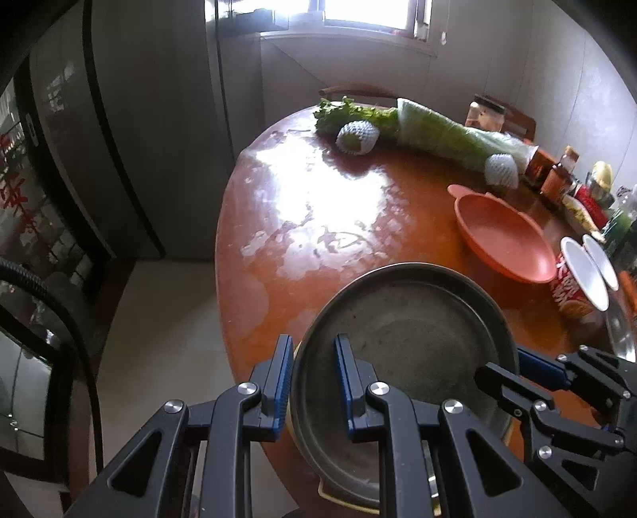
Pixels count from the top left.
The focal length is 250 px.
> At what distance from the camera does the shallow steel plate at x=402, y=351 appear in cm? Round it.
13 centimetres
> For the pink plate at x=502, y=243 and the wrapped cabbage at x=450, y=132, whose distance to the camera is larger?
the wrapped cabbage
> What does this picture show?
A glossy brown table by a window holds a large round metal pan, a leafy green vegetable in clear wrap, a colander-like dish, cups and jars, with black gripper jaws in the foreground.
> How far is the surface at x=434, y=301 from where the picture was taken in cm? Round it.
14 centimetres
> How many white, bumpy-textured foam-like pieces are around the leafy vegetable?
Two
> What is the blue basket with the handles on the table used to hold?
The basket is orange-red, not blue, and looks empty.
